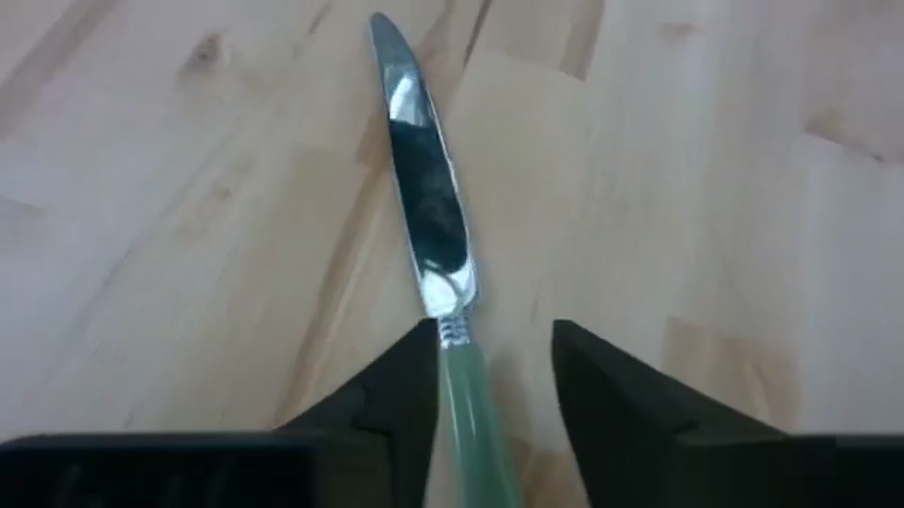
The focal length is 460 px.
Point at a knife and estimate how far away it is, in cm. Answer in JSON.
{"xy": [425, 174], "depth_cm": 14.1}
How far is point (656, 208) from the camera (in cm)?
15.5
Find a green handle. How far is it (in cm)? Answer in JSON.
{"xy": [495, 479], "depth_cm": 11.8}
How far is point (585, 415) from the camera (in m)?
0.09
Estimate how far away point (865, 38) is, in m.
0.20
